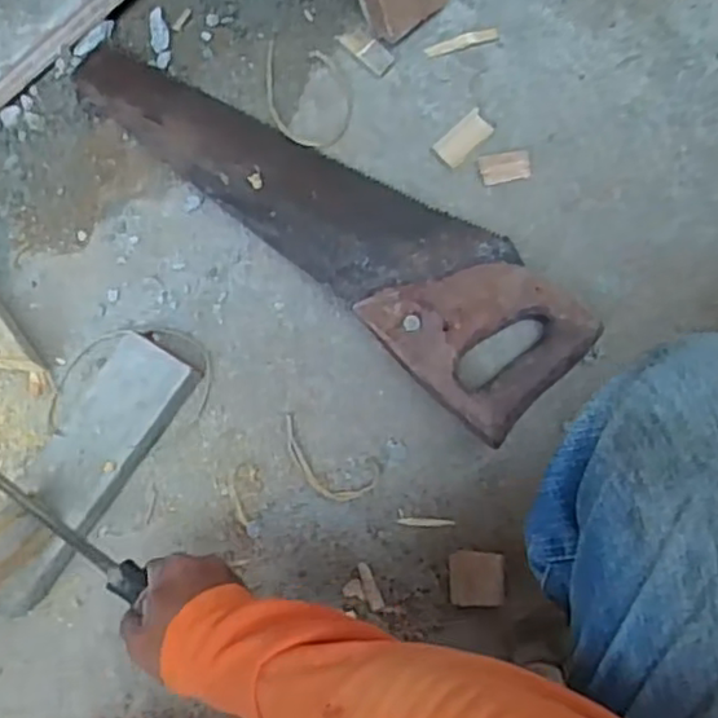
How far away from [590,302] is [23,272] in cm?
46.0

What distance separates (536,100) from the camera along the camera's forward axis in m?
0.649

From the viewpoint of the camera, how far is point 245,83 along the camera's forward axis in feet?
2.178

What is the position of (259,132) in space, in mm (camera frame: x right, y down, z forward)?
(-81, -185, 646)

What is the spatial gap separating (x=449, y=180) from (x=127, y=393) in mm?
304

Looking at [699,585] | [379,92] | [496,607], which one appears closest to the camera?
[699,585]

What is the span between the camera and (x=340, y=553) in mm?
610

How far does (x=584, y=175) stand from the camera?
64.0 centimetres

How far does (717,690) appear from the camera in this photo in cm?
29.4

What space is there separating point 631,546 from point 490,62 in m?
0.464

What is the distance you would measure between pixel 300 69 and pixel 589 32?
24.3cm

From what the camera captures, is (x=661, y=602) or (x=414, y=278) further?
(x=414, y=278)

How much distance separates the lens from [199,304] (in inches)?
25.06

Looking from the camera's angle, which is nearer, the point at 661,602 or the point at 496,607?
the point at 661,602

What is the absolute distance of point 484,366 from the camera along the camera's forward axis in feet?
2.025

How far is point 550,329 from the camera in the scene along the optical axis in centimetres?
59.1

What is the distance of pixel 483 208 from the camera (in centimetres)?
63.8

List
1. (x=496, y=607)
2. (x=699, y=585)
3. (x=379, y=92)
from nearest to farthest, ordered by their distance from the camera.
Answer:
(x=699, y=585) < (x=496, y=607) < (x=379, y=92)

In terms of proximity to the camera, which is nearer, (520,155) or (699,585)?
(699,585)

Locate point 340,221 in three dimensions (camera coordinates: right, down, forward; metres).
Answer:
(-0.014, -0.108, 0.623)

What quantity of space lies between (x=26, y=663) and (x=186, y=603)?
0.761 ft

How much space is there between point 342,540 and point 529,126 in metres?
0.364

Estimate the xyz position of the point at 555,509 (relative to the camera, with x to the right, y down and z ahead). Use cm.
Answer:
(9.3, 7.1, 37.5)
